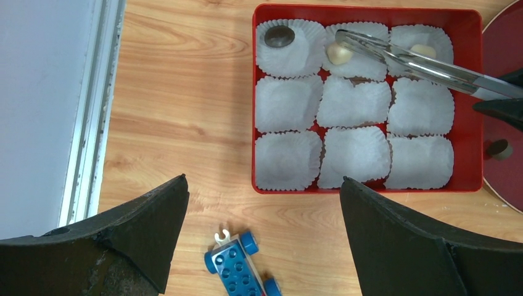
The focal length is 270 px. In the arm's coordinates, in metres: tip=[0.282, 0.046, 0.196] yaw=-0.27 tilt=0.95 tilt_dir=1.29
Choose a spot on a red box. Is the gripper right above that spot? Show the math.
Red box: pixel (458, 21)
Where the gripper would land: (260, 173)
Offset right in the picture ≈ 0.226 m
Offset up in the picture ≈ 0.179 m
Picture right, in the arm's axes = (cos(yaw), sin(yaw)) = (cos(-0.27), sin(-0.27)) = (0.964, -0.267)
Picture up, in the arm's axes = (-sin(yaw), cos(yaw)) = (0.267, 0.964)
Move = offset right × picture right + offset up × picture up = 0.226 × (0.964, -0.267) + 0.179 × (0.267, 0.964) = (0.266, 0.112) m
New position = tip + move = (0.282, 0.046) + (0.266, 0.112) = (0.548, 0.158) m
Length of the move = √(0.266² + 0.112²) = 0.289 m
Lined up (within 0.02 m)? 0.289 ≥ 0.02, so no
